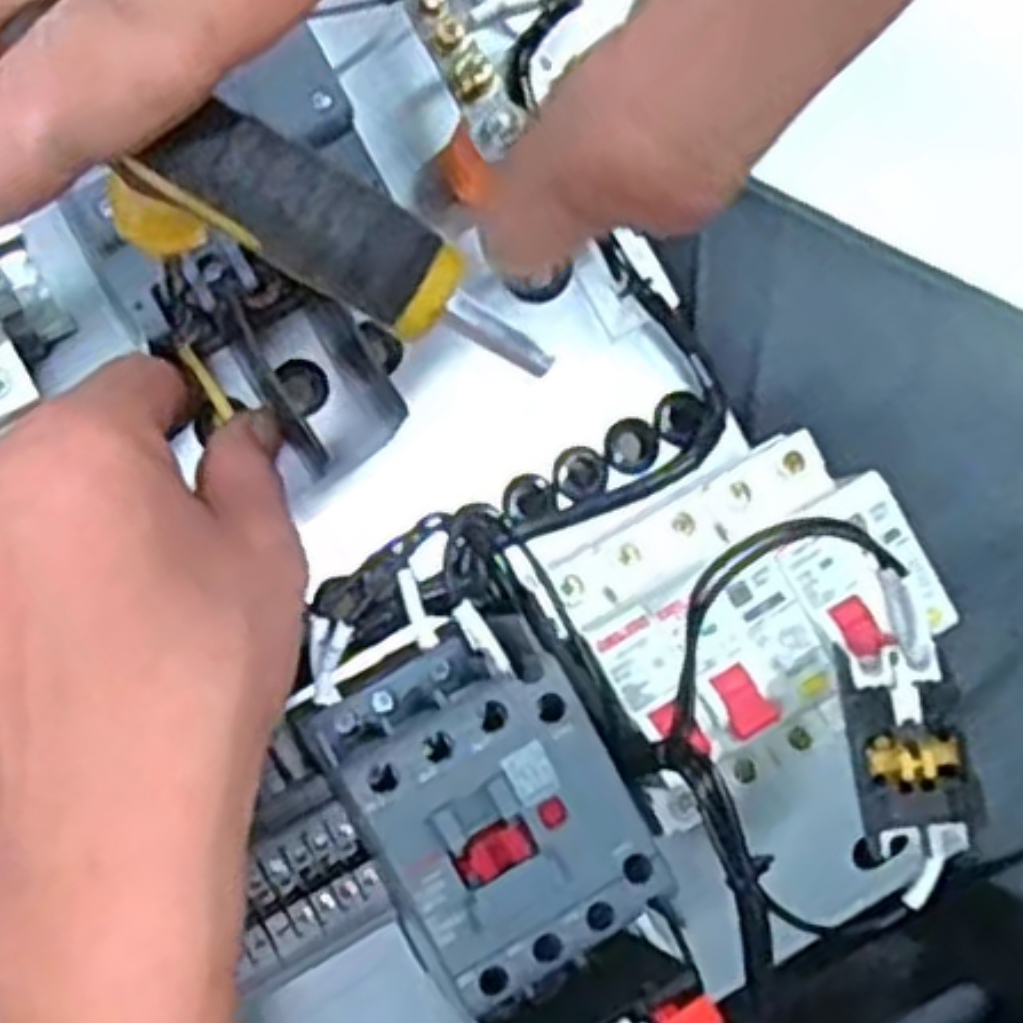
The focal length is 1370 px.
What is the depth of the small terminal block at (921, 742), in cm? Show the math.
Edge pixels: (843, 655), (876, 852)
Actual size ≈ 4.5 cm
Size in pixels = √((876 − 843)² + (852 − 655)²) = 200 px
Depth = focal length × actual size ÷ size in pixels = 1370 × 4.5 ÷ 200 = 30.8 cm
